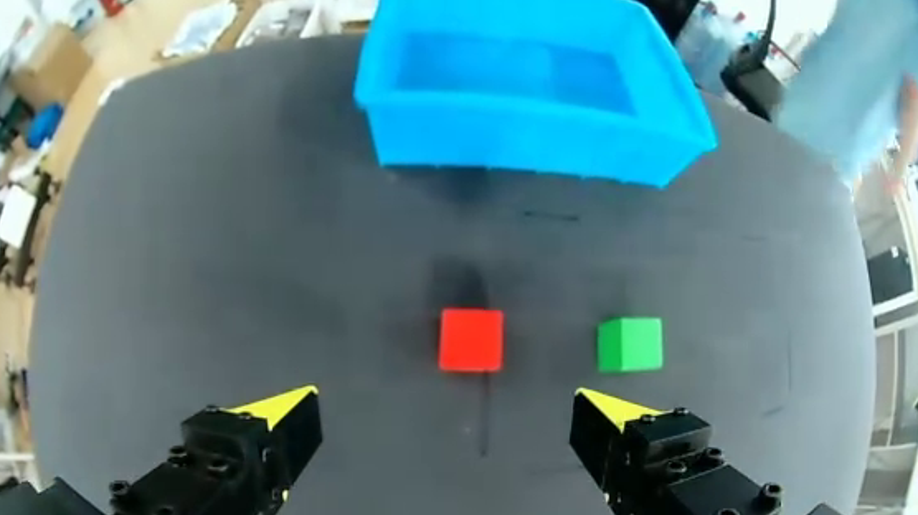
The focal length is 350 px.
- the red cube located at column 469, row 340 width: 0.03m.
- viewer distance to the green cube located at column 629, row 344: 0.17m.
